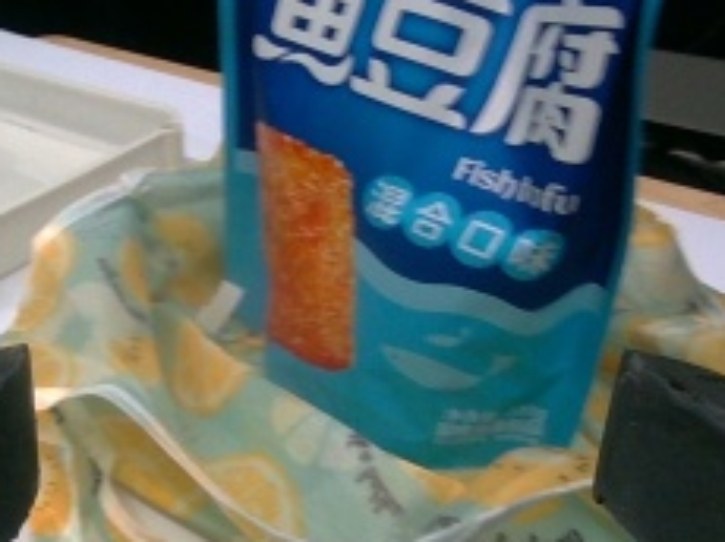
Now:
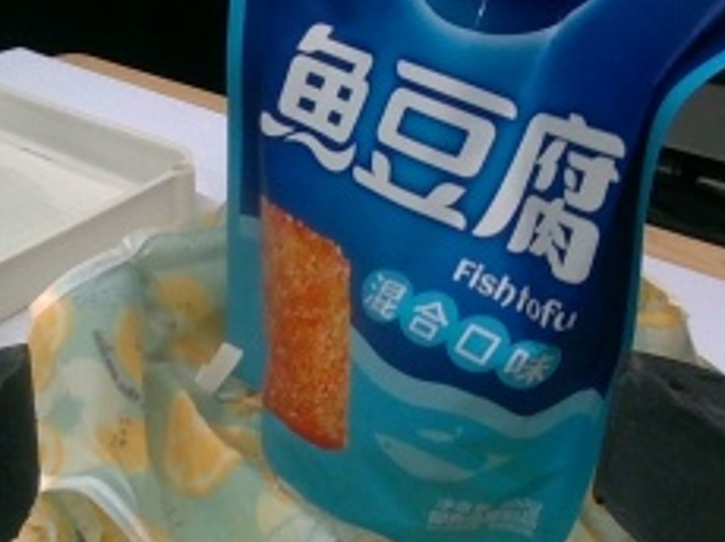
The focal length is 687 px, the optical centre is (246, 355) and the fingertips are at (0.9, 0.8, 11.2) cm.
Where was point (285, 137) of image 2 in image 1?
[280, 58]
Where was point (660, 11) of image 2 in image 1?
out of view
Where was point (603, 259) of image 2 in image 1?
[605, 136]
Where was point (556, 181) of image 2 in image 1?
[552, 66]
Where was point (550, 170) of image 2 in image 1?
[546, 57]
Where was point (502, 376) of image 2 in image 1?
[507, 268]
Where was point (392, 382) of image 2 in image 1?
[397, 290]
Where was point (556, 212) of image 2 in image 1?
[554, 95]
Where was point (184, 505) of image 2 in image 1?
[197, 424]
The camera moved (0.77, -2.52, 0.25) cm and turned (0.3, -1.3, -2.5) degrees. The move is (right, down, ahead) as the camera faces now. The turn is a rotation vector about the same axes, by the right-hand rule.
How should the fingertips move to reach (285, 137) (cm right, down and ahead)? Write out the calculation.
Same point in image 1: (280, 58)
Lens distortion: small
Without the rotation = (280, 58) rotated by (-0.3, 1.3, 2.5) degrees = (308, 64)
Parallax in y = 64 - 137 = -73 px
Pixels from centre = 64 - 355 = -291 px
Depth = (focal length * move down - pixels from centre * move ahead) / parallax = (687 * (-2.52) - (-291) * 0.25) / (-73) = (-1731.24 - (-72.75)) / (-73) = -1658.49 / (-73) = 22.7 cm
Right of the camera = (x - centre x) * depth / focal length = (285 - 246) * 22.7 / 687 = 1.3 cm
Down from the camera = (y - centre y) * depth / focal length = (137 - 355) * 22.7 / 687 = -7.2 cm
Offset = (right, down, depth) - fingertips = (1.3, -7.2, 22.7) - (0.9, 0.8, 11.2) = (0.4, -8.0, 11.5) cm
Is that point where the fingertips would close? no
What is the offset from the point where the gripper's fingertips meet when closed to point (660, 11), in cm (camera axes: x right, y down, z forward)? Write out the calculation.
Same point in image 1: out of view, so can't triangulate
Depth by eye ~ 14.4 cm
Right of the camera ~ 8.8 cm
Down from the camera ~ -7.3 cm
Offset = (right, down, depth) - fingertips = (8.8, -7.3, 14.4) - (0.9, 0.8, 11.2) = (7.9, -8.1, 3.2) cm
Is that point where the fingertips would close? no
